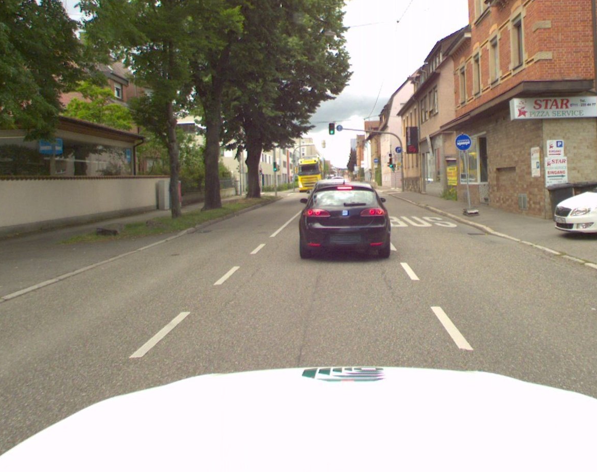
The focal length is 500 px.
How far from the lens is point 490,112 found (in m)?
17.9

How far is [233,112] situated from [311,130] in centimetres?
552

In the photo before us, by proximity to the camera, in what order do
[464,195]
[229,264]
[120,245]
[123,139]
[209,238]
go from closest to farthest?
[229,264] → [120,245] → [209,238] → [464,195] → [123,139]

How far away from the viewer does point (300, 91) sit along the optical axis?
35378 millimetres

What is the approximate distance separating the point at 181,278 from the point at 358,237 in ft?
10.2

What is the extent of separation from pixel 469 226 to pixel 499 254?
19.4 ft

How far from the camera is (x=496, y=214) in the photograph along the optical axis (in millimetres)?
16881

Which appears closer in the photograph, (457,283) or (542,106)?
(457,283)

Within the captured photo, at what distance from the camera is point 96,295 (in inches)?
305

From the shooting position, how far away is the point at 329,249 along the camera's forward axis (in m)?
9.26

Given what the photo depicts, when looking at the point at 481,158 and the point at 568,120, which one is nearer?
the point at 568,120

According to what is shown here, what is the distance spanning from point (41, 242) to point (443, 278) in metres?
11.6

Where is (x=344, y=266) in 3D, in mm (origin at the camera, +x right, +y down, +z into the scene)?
(832, 498, 8692)

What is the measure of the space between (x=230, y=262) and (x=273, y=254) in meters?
1.10

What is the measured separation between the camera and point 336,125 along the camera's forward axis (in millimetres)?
43679

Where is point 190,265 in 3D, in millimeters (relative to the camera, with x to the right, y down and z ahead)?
(-1996, 517, 9763)

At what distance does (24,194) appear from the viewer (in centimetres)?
1627

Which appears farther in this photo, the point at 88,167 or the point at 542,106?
the point at 88,167

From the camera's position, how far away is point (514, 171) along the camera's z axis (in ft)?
56.1

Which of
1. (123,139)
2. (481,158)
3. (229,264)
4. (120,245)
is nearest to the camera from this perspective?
(229,264)

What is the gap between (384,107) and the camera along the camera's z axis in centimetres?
6062

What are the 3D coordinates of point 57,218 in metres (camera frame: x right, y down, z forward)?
(-8.30, -0.69, 18.16)

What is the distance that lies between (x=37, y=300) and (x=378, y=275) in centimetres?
505
